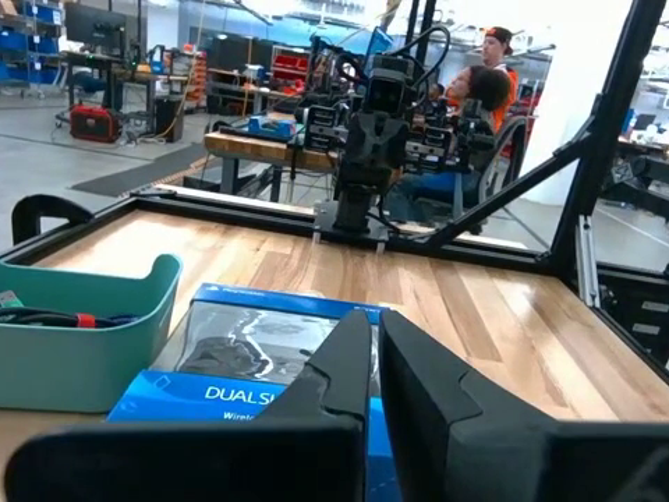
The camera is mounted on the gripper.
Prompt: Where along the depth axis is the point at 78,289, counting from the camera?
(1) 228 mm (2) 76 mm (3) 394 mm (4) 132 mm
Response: (3) 394 mm

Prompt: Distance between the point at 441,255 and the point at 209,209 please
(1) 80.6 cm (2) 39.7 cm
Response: (2) 39.7 cm

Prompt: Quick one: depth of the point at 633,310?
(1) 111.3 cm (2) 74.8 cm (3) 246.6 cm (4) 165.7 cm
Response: (2) 74.8 cm

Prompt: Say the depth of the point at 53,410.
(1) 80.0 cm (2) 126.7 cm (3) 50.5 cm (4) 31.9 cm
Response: (4) 31.9 cm

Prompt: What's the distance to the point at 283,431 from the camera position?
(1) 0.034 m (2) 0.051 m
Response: (1) 0.034 m

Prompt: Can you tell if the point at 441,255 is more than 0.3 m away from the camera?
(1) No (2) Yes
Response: (2) Yes

